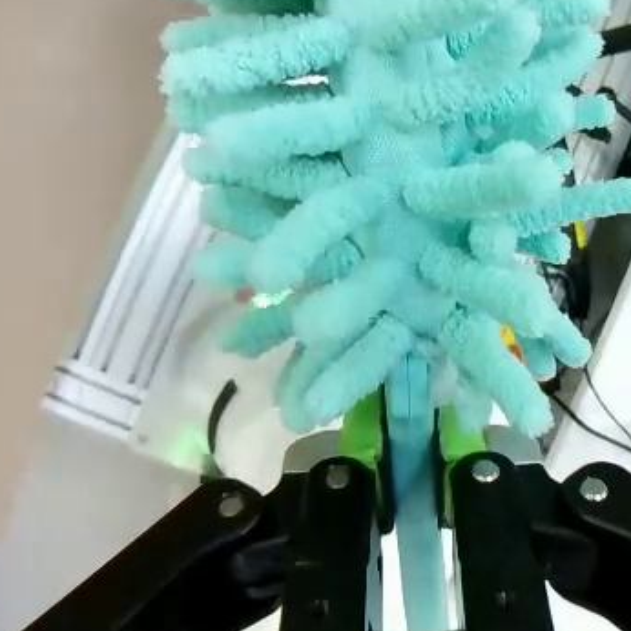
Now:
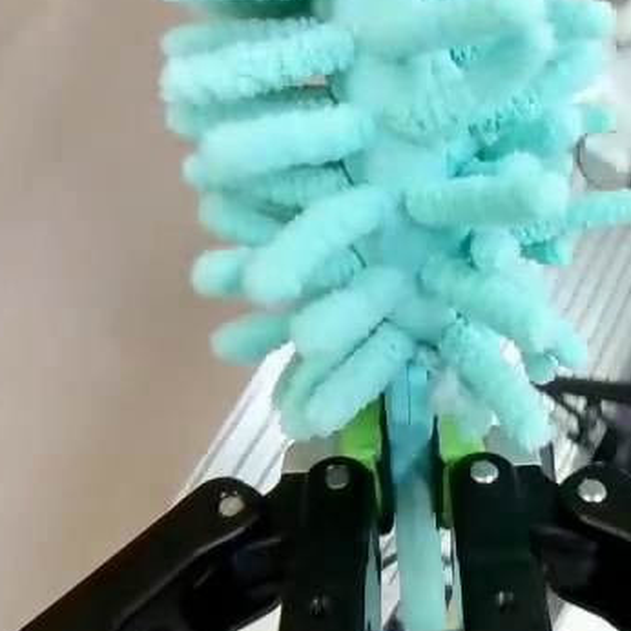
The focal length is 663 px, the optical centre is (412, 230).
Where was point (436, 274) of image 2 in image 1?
moved
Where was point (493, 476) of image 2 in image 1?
on the gripper
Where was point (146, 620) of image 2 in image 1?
on the gripper
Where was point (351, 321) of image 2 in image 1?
moved
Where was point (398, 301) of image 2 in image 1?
moved
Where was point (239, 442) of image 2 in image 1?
hidden
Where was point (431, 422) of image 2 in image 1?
moved
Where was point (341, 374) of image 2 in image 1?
moved
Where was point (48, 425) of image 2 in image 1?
out of view
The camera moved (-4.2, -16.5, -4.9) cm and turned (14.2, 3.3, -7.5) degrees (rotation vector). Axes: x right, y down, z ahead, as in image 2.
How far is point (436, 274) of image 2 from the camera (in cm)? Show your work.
Match in image 1: it moved, so can't triangulate
Estimated depth ~ 11.0 cm
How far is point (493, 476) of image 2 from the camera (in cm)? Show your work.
Match in image 1: it moves with the camera, so can't triangulate
Estimated depth ~ 10.5 cm
